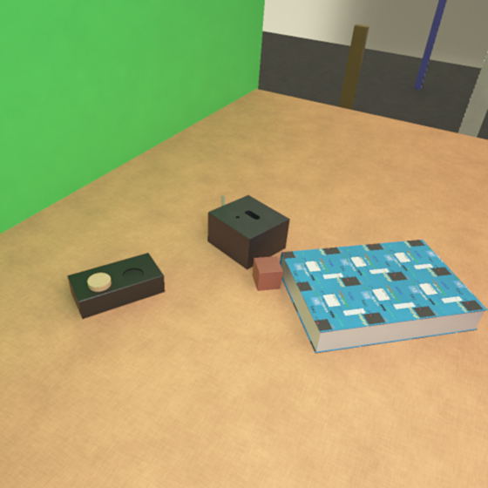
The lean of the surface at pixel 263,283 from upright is 0 deg.
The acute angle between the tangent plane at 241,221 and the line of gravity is 88 deg.
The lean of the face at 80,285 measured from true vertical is 90 deg.
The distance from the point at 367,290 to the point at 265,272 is 13 cm.
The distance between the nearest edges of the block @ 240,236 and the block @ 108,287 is 11 cm.
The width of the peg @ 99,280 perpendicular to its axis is 3 cm.
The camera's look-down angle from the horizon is 36 deg.
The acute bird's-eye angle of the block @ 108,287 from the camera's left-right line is 31 deg.
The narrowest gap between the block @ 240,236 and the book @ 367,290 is 3 cm.
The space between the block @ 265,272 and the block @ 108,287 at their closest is 12 cm.
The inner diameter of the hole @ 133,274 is 3 cm.
